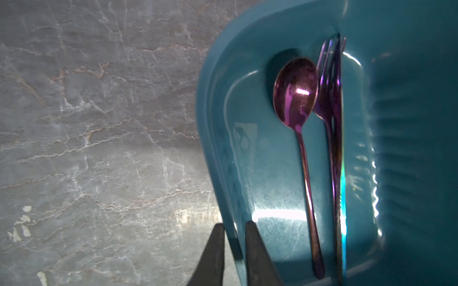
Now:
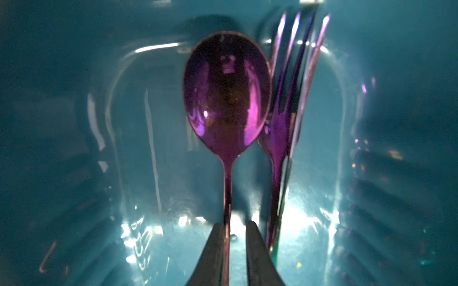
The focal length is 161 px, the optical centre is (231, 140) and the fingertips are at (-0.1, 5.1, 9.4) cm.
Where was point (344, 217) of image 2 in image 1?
[376, 147]
